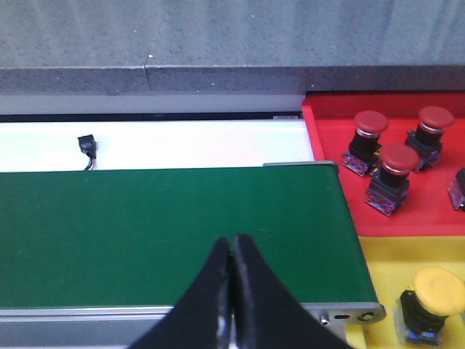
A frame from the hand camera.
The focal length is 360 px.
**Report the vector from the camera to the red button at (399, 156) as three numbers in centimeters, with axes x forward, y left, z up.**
[36.7, -17.3, 1.0]

